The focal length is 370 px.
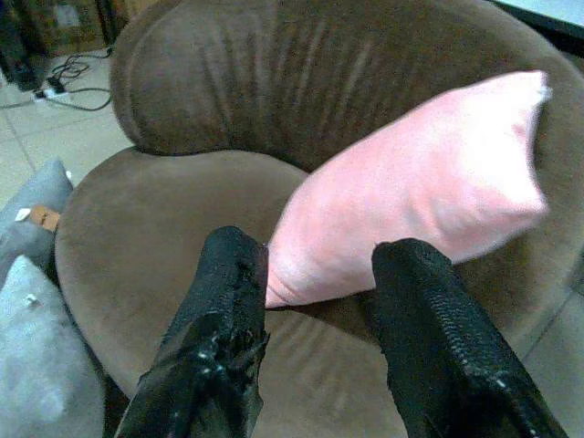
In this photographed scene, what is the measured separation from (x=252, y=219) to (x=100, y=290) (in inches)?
10.52

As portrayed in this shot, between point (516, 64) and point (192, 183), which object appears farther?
point (192, 183)

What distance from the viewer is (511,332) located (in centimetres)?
42.4

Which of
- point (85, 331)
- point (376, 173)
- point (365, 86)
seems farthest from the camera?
point (365, 86)

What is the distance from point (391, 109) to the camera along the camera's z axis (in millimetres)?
647

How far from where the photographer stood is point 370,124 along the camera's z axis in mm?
677

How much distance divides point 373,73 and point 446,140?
0.337 m

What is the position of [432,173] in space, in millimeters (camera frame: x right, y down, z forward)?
(135, -42, 361)

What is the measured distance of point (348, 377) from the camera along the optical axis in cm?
50.2

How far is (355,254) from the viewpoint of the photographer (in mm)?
426

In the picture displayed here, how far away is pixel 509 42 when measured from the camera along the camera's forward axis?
550 millimetres

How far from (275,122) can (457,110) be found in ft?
1.496

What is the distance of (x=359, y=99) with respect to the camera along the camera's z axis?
2.237 ft

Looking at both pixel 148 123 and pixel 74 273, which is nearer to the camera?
pixel 74 273

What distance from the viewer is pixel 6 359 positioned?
0.493 metres

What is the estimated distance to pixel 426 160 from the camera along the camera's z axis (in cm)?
37.6

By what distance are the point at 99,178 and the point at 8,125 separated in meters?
1.071

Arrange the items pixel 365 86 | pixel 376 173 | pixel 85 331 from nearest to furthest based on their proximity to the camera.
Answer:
1. pixel 376 173
2. pixel 85 331
3. pixel 365 86

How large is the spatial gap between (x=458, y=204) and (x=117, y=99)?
68.6 cm

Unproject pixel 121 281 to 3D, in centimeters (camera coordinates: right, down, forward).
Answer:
(-26.2, 9.8, 56.2)

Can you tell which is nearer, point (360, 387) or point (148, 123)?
point (360, 387)

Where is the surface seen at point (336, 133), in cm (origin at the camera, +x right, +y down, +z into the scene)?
(8.2, -16.3, 72.5)

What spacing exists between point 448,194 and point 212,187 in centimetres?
49.4
